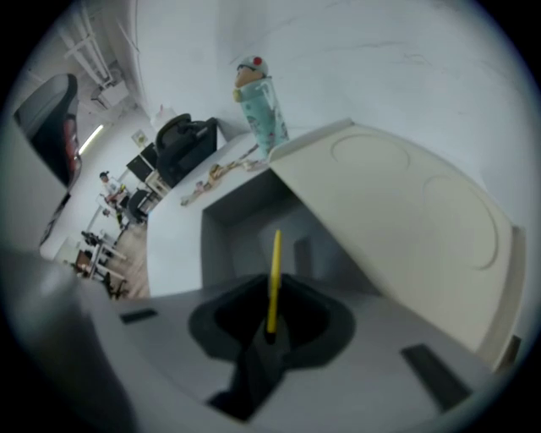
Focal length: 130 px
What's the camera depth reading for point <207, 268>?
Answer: 11 cm
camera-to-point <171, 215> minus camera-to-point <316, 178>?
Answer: 23 cm
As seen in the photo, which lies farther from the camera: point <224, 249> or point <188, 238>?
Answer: point <188, 238>
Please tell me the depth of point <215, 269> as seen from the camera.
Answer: 12 cm
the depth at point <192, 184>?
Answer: 41 cm
